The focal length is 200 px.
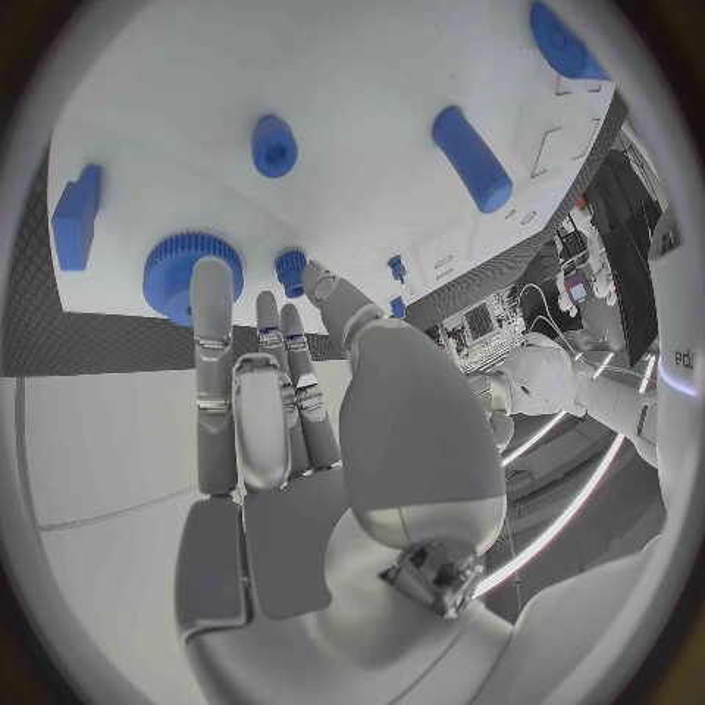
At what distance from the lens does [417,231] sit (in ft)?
0.51

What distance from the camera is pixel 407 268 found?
213mm

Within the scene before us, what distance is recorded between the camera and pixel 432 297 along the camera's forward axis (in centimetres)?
35.6

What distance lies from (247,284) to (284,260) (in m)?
0.04

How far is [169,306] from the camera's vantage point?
83mm

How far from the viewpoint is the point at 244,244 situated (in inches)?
4.06

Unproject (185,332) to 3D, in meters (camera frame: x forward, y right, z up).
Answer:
(0.158, -0.159, 0.017)

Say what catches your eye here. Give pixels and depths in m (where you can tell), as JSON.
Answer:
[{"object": "blue toothed gear wheel", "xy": [181, 273], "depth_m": 0.078}, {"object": "blue rectangular block", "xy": [77, 219]}, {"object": "smaller blue knob", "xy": [293, 270], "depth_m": 0.122}, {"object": "blue cylindrical peg", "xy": [470, 156], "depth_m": 0.054}]

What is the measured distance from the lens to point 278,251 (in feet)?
0.40

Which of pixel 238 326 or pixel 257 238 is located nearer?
pixel 257 238

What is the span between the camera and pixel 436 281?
0.885 ft

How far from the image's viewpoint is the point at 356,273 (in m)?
0.19

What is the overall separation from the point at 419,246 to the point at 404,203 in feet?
0.22

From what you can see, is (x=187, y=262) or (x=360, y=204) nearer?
(x=187, y=262)

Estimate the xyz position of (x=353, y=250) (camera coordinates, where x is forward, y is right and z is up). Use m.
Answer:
(0.151, 0.005, 0.066)

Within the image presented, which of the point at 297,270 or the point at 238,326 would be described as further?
the point at 238,326

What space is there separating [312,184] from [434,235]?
0.433ft

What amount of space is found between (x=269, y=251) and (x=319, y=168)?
58 millimetres
